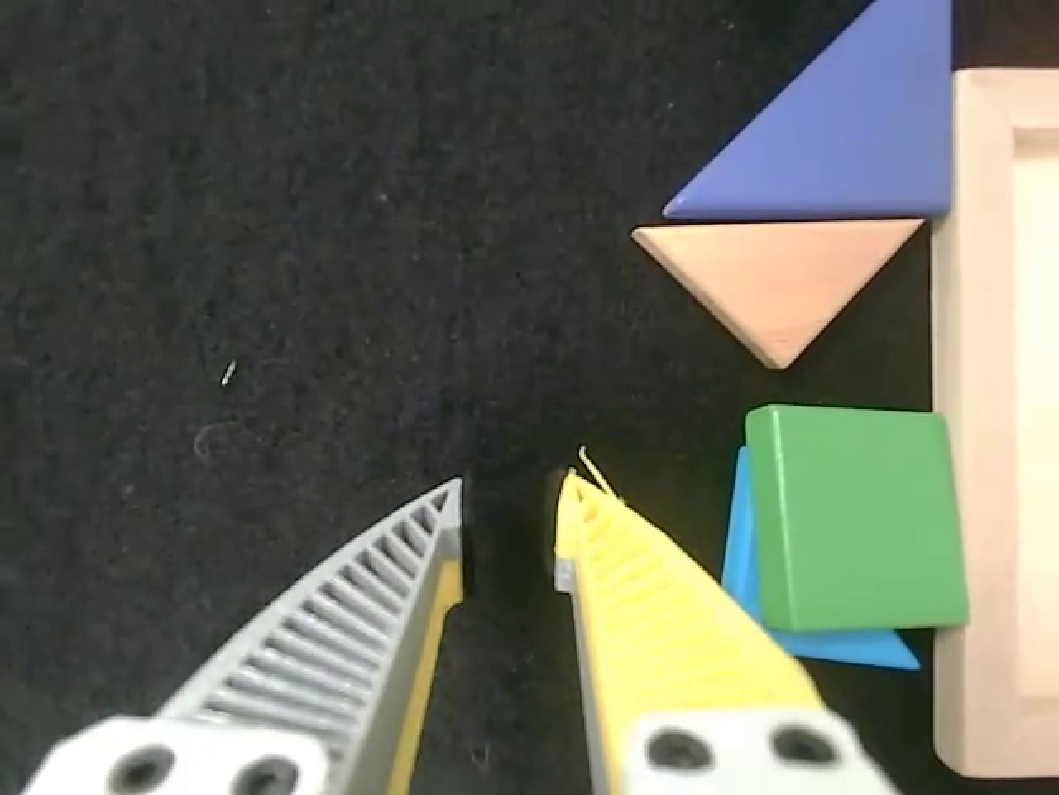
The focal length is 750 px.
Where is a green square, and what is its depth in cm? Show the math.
Location: (852, 515)
Edges: (846, 410), (865, 629)
Size in the image = sqrt((865 - 846)^2 + (629 - 410)^2) = 220 px
True size ≈ 3.5 cm
Distance = focal length * true size / size in the image = 750 * 3.5 / 220 = 11.9 cm
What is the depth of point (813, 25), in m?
0.13
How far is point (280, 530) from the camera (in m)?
0.13
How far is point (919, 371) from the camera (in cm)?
13.4
